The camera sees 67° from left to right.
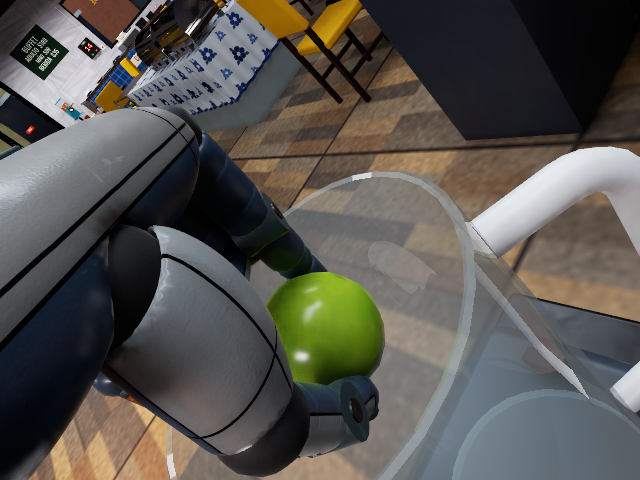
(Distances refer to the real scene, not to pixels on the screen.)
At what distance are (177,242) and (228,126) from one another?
4955 mm

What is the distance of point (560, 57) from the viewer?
1.61 meters

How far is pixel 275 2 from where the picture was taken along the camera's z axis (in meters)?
2.65

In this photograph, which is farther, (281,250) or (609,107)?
(609,107)

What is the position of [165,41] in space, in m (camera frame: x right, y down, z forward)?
(-1.353, -1.739, 4.245)

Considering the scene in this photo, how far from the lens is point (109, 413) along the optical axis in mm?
3084

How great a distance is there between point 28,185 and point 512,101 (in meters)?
1.96

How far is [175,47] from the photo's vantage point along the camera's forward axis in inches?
166.05

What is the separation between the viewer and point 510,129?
1.96 metres

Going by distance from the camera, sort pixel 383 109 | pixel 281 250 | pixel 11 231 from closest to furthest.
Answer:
pixel 11 231 → pixel 281 250 → pixel 383 109

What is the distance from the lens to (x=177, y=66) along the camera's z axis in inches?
164.69

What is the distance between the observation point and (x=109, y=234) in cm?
8.0

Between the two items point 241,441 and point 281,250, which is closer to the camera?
point 241,441

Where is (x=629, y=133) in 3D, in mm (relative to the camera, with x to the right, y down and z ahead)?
(1036, -357, 1622)

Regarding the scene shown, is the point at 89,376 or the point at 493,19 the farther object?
the point at 493,19

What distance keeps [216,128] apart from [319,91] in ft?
5.54

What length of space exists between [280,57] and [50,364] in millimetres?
4594

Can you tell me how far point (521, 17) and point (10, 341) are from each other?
5.601 ft

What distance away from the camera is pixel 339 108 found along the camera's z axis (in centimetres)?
334.0

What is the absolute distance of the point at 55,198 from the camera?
0.240 feet

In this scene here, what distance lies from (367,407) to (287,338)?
0.105ft

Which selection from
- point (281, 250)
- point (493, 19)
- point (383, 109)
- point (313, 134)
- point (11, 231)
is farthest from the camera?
point (313, 134)

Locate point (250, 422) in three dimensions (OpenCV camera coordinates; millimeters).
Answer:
(-13, 35, 93)
